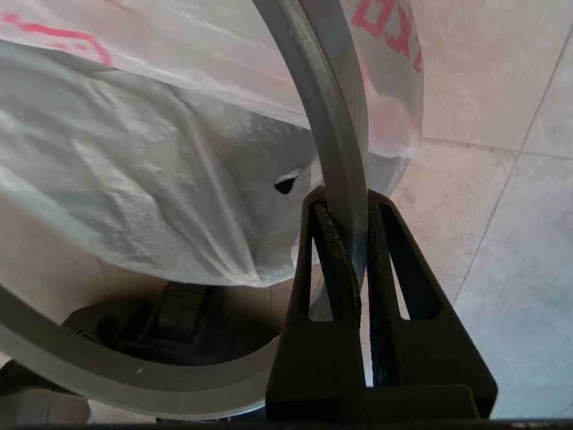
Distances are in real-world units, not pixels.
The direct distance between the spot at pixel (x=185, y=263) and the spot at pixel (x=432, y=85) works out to 33.0 cm.
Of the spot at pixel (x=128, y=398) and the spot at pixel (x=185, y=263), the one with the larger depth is the spot at pixel (x=185, y=263).
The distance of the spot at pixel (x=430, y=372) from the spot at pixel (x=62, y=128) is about 24.1 cm.
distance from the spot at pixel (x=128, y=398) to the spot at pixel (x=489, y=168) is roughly 44.9 cm
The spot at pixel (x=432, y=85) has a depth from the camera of 41.5 cm.
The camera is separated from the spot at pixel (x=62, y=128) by 23.4 cm.
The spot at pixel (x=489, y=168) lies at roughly 45.7 cm from the camera.
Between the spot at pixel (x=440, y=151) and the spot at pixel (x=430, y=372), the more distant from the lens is the spot at pixel (x=440, y=151).
